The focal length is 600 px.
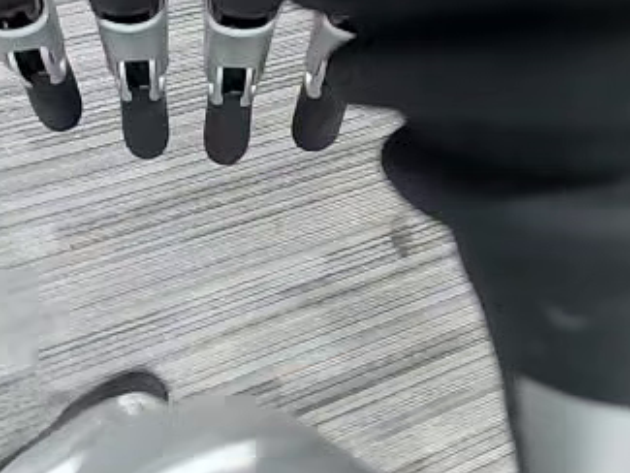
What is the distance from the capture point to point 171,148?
0.743 m

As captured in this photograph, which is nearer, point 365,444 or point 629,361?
point 629,361

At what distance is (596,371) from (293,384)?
2.143ft

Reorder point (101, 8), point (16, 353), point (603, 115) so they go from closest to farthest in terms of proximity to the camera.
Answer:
point (603, 115) < point (101, 8) < point (16, 353)

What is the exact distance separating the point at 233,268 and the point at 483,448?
36.2 cm

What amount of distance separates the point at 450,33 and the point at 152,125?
0.147 meters

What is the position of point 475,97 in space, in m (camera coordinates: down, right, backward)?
(-0.016, 0.018, -0.074)

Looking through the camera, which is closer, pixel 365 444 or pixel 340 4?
pixel 340 4

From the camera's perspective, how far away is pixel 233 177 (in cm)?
75.8

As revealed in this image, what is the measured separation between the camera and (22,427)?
614 millimetres

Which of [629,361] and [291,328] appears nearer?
[629,361]

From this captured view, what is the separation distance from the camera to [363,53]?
86 millimetres

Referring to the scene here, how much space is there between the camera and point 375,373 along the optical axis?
753mm

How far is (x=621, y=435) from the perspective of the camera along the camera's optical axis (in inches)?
3.43

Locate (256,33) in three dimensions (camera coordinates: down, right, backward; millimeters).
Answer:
(-56, -16, -166)

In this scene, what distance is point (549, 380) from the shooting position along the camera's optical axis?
0.093 meters

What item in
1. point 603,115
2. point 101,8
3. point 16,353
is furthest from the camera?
point 16,353

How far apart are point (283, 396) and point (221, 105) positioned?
0.555 m

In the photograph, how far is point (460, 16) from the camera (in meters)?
0.074

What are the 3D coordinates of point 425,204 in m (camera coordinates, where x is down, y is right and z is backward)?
(-0.005, 0.015, -0.091)

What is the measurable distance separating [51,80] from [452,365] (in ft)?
2.304

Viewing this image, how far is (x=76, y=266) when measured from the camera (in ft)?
2.202
